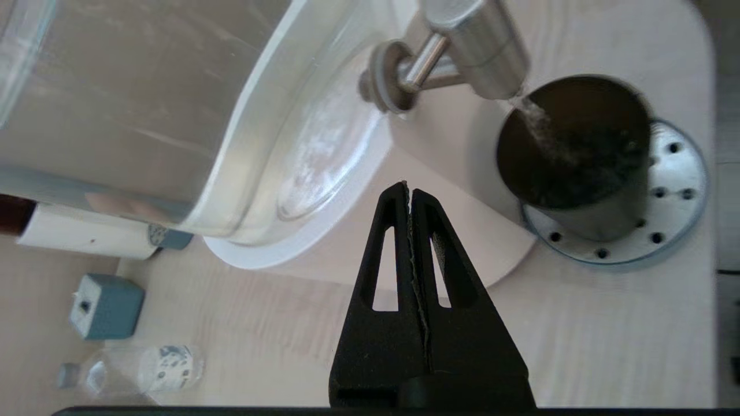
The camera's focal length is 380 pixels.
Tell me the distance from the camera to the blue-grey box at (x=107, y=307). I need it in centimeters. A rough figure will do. 78 cm.
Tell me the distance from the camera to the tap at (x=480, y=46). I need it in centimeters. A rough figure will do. 13 cm.
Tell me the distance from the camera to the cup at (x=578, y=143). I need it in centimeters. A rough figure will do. 23 cm.
